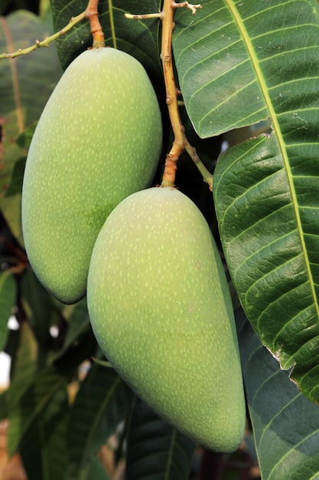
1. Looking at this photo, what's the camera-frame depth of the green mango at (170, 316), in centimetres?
Around 41.1 centimetres.
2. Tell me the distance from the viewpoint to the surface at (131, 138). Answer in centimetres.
Roughly 44.3 centimetres from the viewpoint.
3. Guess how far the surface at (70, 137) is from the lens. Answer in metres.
Estimated at 0.440 metres.
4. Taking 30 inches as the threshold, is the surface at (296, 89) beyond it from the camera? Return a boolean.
false
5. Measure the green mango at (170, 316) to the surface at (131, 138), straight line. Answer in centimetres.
They're about 8.8 centimetres apart.
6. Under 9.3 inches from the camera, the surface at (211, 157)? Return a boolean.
false
